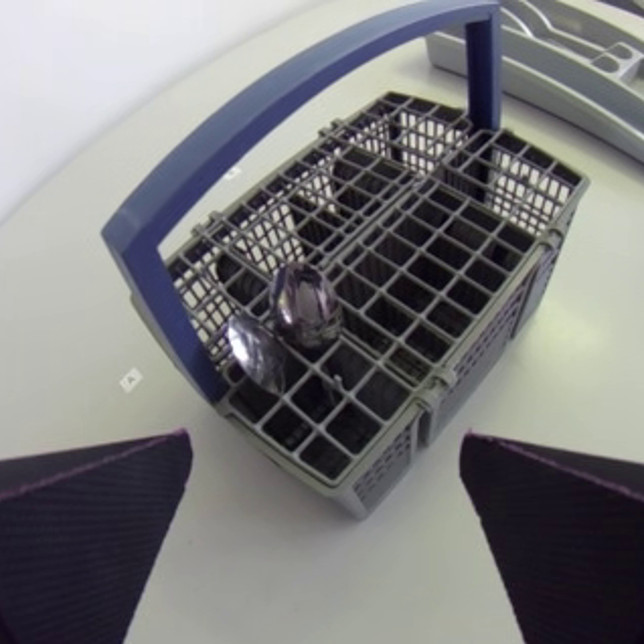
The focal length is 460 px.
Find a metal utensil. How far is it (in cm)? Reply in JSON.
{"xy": [300, 294], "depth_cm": 18.4}
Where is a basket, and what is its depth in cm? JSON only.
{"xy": [418, 203], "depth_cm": 22.0}
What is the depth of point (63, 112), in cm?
50.0
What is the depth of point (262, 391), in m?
0.185
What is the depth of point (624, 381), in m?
0.273
